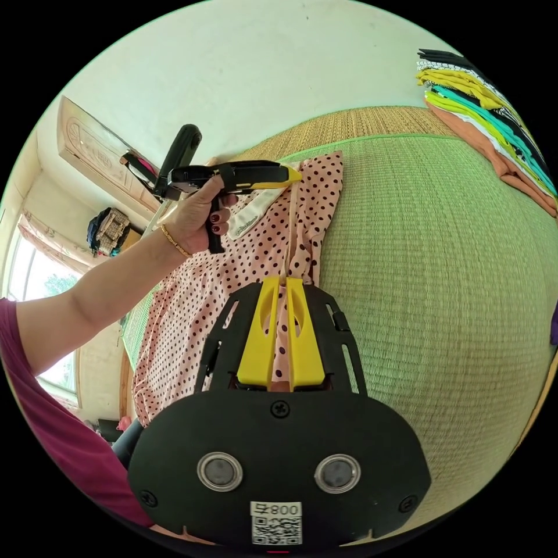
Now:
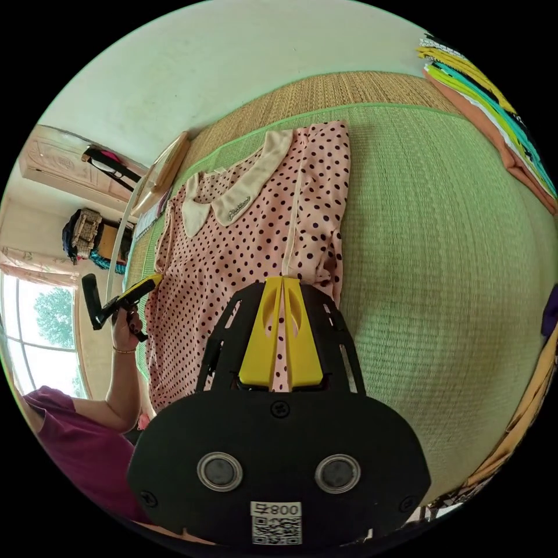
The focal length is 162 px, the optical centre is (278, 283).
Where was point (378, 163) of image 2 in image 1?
[368, 186]
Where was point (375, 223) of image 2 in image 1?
[359, 237]
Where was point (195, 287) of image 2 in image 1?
[197, 289]
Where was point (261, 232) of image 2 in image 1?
[260, 244]
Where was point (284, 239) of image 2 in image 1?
[278, 251]
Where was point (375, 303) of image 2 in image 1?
[353, 309]
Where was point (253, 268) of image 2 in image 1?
[249, 275]
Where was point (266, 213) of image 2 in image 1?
[267, 229]
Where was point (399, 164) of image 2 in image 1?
[387, 186]
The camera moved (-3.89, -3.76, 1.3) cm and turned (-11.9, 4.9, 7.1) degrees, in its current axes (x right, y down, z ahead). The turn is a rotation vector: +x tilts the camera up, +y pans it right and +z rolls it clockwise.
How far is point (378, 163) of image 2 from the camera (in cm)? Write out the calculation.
In image 1: (368, 186)
Lens distortion: too large to triangulate
Estimated depth ≈ 16.8 cm
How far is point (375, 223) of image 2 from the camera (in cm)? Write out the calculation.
In image 1: (359, 237)
Lens distortion: too large to triangulate
Estimated depth ≈ 16.7 cm
